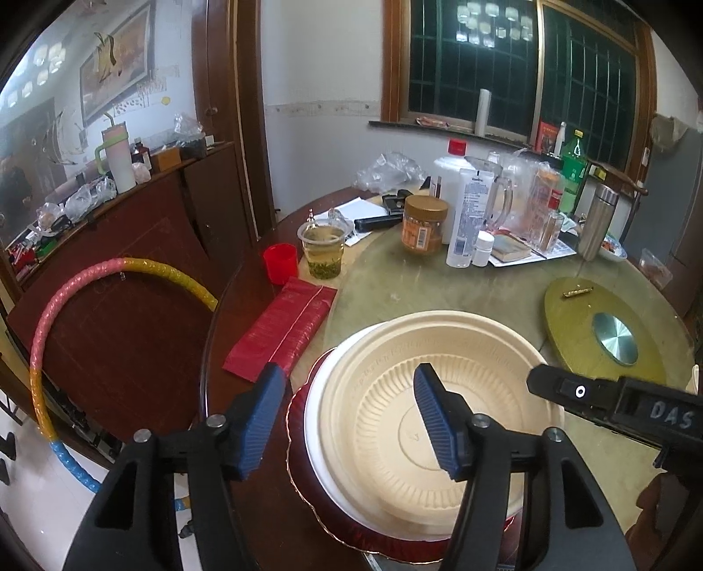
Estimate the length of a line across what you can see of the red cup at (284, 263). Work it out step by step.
Real size ≈ 5.2 cm
Endpoints: (266, 269), (298, 259)
Size in pixels = sqrt((298 - 266)^2 + (269 - 259)^2) = 34 px
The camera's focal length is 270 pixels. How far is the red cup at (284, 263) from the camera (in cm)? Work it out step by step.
Distance = focal length * real size / size in pixels = 270 * 5.2 / 34 = 41.3 cm
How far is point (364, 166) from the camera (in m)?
1.528
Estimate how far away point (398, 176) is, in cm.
64.5
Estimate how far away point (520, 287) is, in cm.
40.6
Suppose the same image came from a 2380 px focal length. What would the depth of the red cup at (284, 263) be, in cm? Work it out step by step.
Distance = focal length * real size / size in pixels = 2380 * 5.2 / 34 = 364.0 cm
